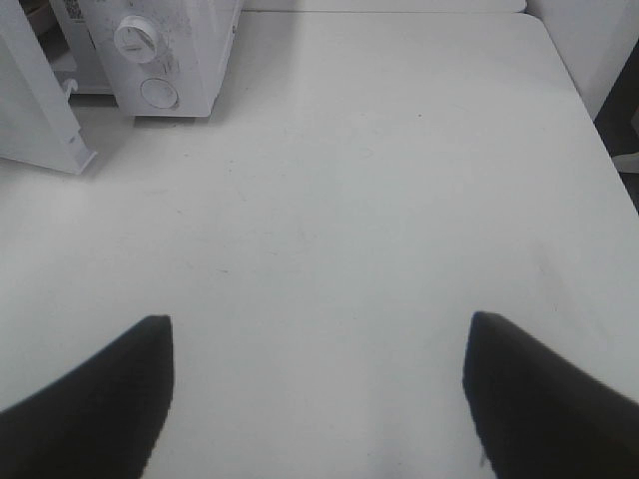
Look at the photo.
Depth difference? the surface at [588, 83] vs. the microwave at [171, 51]. Measure in meters. Answer in JSON.
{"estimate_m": 0.107}

From where the camera stands, is the surface at [182, 155] or the surface at [316, 397] closer? Answer in JSON.
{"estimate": "surface at [316, 397]"}

How far back from the lens is the surface at [21, 144] in meters? Answer in JSON.
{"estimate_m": 0.467}

Quick one: depth of the surface at [12, 156] in meters? Answer in JSON.
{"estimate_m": 0.487}

